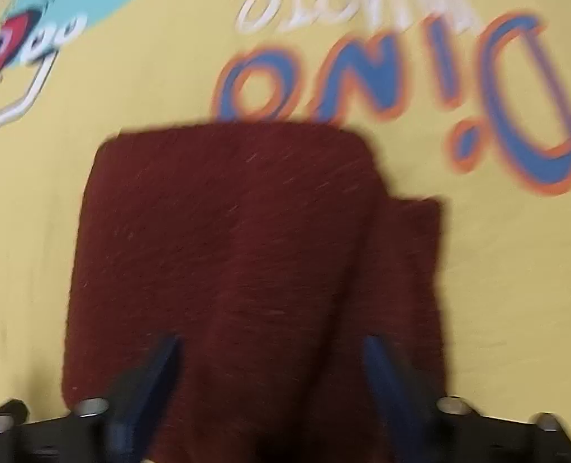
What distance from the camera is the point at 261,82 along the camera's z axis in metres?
0.285

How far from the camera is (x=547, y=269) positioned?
207 mm

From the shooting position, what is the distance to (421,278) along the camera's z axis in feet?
0.625

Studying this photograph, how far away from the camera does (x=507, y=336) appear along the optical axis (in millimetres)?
202

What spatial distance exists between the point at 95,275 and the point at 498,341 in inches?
10.92

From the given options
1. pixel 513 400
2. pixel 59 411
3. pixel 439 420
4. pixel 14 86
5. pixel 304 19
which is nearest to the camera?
pixel 439 420

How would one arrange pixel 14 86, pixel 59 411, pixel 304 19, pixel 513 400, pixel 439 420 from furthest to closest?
pixel 14 86
pixel 304 19
pixel 59 411
pixel 513 400
pixel 439 420

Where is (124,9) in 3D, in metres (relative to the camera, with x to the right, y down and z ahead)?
(-0.219, -0.310, 0.366)

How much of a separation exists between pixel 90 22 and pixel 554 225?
60.3cm

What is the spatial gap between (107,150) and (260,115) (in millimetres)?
126

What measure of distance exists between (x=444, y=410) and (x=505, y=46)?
356 millimetres

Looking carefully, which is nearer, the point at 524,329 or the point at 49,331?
the point at 524,329

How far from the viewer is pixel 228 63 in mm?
298

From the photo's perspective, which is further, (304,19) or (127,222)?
(304,19)

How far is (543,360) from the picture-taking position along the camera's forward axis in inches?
7.55

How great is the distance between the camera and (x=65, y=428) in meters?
0.063

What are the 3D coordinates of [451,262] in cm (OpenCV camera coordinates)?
(11.6, 2.1, 22.2)

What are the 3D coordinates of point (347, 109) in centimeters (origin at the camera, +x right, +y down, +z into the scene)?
(5.0, -9.9, 26.4)

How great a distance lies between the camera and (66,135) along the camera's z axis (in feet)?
1.038

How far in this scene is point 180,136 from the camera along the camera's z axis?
0.722 feet

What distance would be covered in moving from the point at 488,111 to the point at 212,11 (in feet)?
0.991

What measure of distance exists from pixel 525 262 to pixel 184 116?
1.005 feet

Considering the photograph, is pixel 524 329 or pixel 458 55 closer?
pixel 524 329
